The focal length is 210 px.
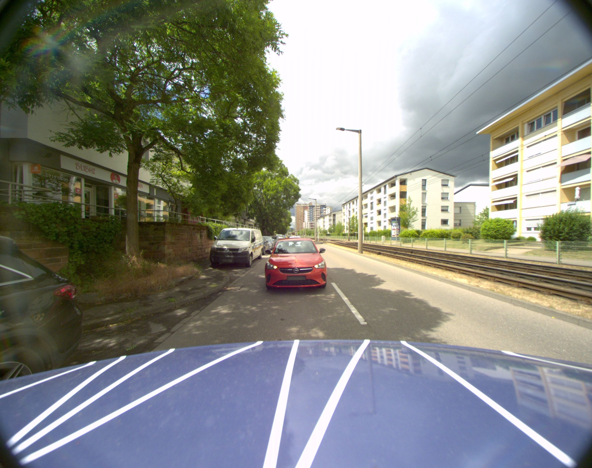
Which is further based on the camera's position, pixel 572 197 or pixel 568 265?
pixel 572 197

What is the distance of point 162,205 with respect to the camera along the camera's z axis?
14446mm

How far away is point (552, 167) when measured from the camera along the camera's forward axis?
65.9 ft

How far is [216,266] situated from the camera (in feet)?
33.0

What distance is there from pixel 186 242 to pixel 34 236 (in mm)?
5556

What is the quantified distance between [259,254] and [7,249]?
9479 millimetres

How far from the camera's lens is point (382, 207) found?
163ft

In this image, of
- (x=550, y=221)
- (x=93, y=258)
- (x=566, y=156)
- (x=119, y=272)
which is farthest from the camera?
(x=566, y=156)

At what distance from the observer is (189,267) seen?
320 inches

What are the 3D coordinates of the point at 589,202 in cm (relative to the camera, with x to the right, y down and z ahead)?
(2402, -278, 1710)

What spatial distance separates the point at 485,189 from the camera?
4229 centimetres

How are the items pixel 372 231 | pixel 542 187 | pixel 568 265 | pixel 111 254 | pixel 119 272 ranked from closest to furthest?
pixel 119 272, pixel 111 254, pixel 568 265, pixel 542 187, pixel 372 231

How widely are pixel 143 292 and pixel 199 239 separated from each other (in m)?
6.05

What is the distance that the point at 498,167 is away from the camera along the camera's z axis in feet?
86.8

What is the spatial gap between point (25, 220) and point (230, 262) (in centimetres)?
606

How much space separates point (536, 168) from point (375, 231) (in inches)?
1039

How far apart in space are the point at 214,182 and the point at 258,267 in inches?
268

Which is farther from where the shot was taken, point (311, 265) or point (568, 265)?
point (568, 265)

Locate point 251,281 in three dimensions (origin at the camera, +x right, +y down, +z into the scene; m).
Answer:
(-1.66, 1.65, 7.57)

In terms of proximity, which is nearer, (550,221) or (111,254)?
(111,254)

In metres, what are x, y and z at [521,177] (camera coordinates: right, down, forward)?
(24.62, -6.42, 22.86)

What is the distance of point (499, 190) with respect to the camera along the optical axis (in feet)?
83.8

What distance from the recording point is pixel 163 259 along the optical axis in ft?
25.5
